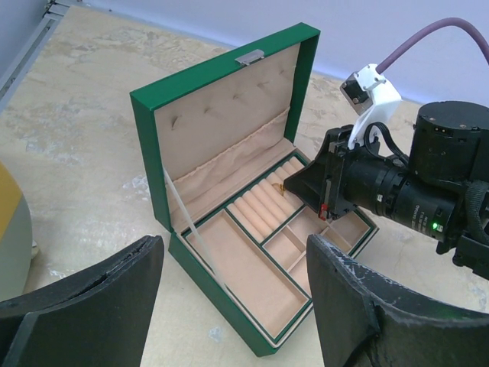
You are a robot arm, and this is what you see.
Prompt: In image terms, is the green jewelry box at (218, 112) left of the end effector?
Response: Yes.

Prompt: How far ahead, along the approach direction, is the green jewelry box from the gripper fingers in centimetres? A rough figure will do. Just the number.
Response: 21

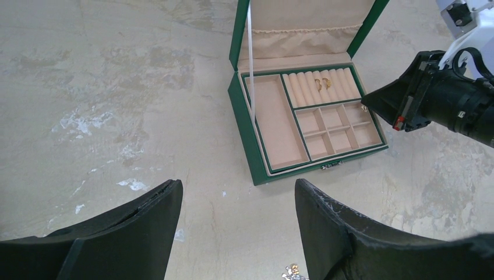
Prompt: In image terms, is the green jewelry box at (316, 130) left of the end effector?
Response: No.

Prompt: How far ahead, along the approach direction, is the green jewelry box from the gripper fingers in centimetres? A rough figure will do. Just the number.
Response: 21

